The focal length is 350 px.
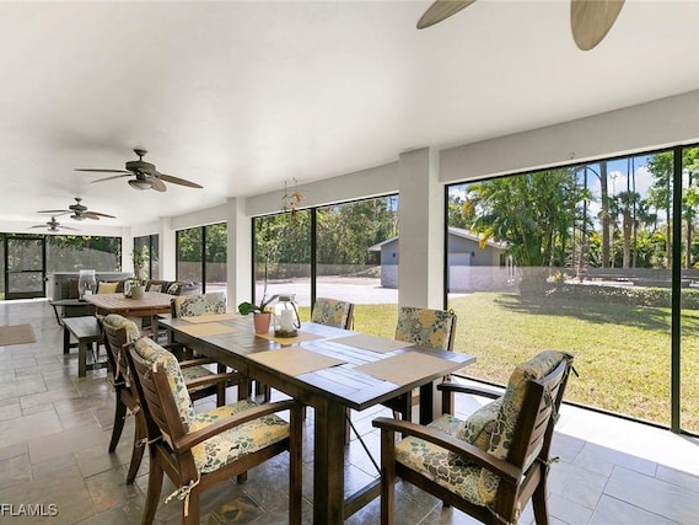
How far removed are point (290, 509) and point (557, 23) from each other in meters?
2.76

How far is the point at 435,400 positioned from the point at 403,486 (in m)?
0.56

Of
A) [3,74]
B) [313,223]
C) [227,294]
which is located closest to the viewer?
[3,74]

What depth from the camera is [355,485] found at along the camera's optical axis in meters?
2.10

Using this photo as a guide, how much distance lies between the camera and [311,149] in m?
3.89

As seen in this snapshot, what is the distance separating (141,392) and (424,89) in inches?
99.2

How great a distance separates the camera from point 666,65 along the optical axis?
80.8 inches

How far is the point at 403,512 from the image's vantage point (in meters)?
1.86

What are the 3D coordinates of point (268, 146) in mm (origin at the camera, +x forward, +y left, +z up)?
(3817, 871, 1256)

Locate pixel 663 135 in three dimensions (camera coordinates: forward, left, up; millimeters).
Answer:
(2479, -2352, 947)

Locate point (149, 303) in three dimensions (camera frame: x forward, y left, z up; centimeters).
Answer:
(472, 263, -53)

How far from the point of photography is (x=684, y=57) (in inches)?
77.3

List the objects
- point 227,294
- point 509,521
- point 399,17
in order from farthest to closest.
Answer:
point 227,294 → point 399,17 → point 509,521

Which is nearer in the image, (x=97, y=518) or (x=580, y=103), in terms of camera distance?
(x=97, y=518)

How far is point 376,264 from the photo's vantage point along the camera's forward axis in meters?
5.19

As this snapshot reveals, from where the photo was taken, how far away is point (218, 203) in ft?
25.0

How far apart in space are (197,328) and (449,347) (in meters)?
2.01

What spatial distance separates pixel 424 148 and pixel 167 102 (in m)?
2.44

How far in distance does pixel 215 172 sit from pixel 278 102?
2.61 meters

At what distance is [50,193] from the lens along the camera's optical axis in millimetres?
6439

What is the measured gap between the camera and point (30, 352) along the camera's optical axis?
509cm

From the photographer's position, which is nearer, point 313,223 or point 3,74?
point 3,74

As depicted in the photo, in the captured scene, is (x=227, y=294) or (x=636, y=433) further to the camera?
(x=227, y=294)
